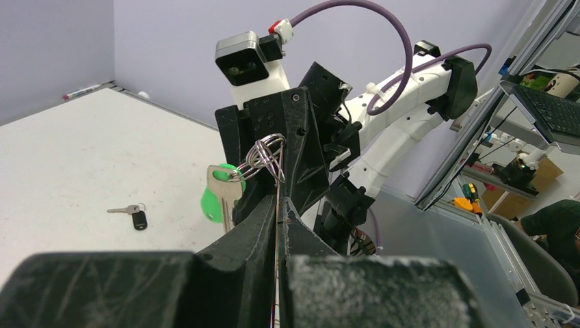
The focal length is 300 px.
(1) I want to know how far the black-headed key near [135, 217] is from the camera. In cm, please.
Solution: 53.6
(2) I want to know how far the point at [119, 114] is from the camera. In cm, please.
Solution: 78.3
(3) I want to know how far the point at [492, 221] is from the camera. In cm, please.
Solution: 93.6
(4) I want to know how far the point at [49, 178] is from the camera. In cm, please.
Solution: 55.1
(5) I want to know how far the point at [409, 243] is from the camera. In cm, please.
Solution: 72.6
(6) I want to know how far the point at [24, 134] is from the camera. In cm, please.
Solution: 62.0
